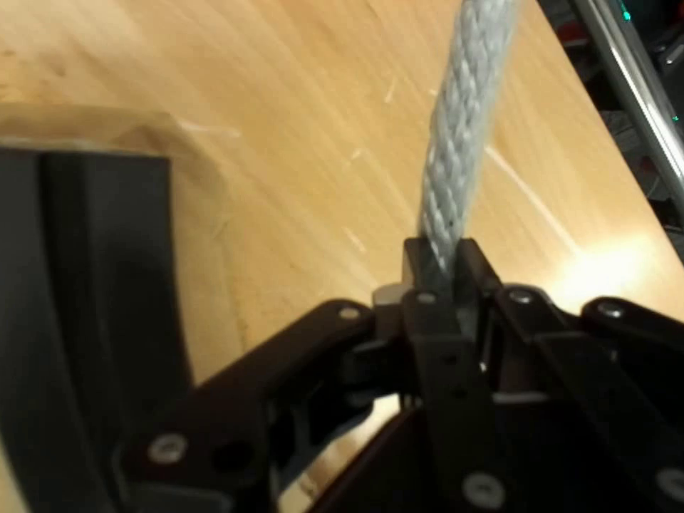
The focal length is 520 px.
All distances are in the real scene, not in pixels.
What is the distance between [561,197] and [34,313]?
0.922 feet

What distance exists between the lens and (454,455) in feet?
0.23

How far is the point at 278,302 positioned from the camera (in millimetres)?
286

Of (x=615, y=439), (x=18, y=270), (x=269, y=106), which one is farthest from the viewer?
(x=269, y=106)

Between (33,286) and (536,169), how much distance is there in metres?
0.26

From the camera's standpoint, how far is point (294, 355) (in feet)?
0.34

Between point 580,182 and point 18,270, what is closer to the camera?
point 18,270

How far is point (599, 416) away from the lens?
7.8cm

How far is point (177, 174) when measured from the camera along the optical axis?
0.26 metres

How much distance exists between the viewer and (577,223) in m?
0.33

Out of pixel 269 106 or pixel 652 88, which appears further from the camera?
pixel 652 88

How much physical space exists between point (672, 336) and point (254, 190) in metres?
0.21

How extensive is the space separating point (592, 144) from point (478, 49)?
0.21 metres

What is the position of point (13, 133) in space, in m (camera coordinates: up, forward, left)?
(0.055, 0.239, 0.146)

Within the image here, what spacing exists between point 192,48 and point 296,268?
120 millimetres

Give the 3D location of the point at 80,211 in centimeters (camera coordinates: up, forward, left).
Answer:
(1.6, 19.1, 9.4)

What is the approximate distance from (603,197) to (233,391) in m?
0.30

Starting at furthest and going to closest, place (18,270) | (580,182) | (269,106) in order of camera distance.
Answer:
(580,182) → (269,106) → (18,270)

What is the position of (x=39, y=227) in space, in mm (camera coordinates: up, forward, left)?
(10, 182, 103)

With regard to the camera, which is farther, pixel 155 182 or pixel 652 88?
pixel 652 88

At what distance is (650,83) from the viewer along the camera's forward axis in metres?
0.35

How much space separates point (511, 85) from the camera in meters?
0.29

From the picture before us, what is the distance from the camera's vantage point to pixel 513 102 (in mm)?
296
